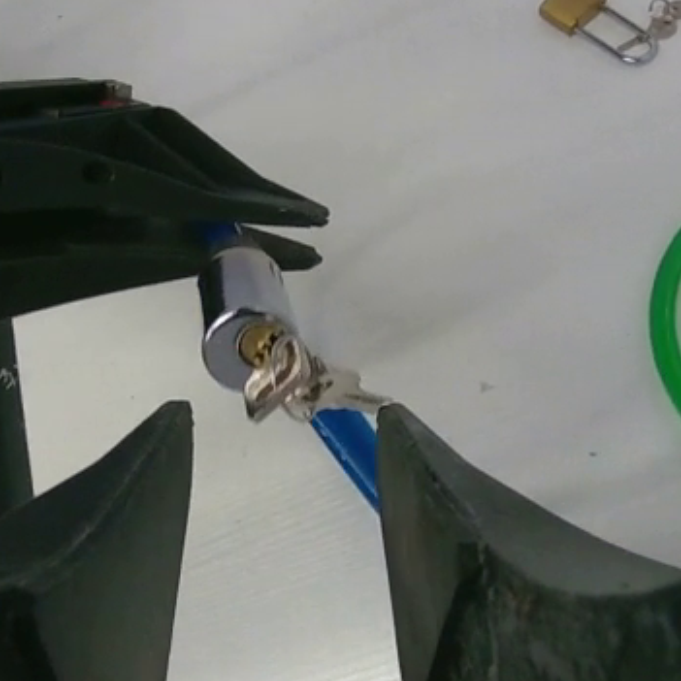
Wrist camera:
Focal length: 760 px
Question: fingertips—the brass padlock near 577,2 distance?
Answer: 409 mm

